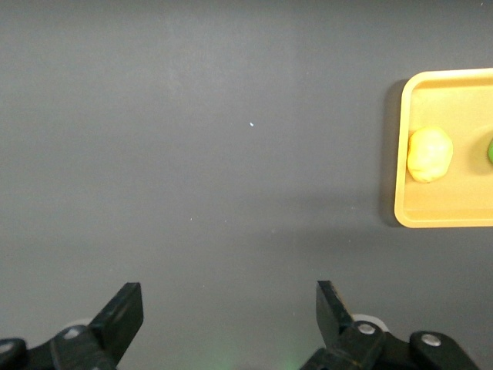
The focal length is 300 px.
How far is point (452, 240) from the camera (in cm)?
55.8
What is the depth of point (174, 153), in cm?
55.2
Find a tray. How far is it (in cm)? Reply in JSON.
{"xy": [432, 215], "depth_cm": 53.7}
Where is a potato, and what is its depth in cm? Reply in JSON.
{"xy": [428, 153], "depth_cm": 47.4}
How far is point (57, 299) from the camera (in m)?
0.64
